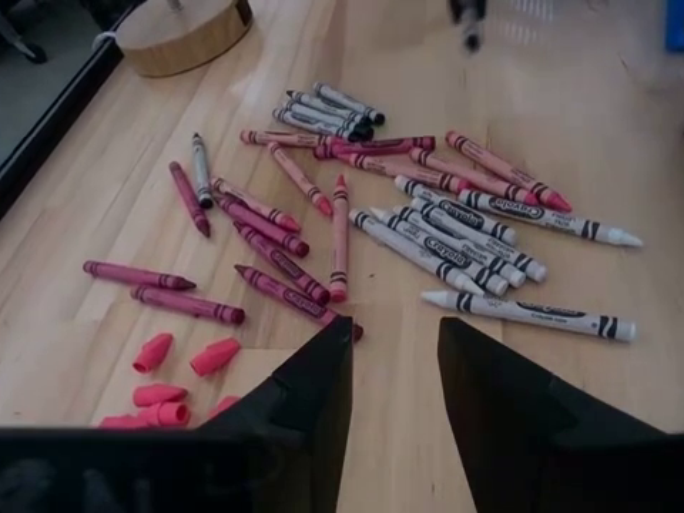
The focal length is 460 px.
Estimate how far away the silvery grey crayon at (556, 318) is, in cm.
19.6
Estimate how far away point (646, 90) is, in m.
0.278
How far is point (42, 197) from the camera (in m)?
0.379
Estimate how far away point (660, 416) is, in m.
0.174
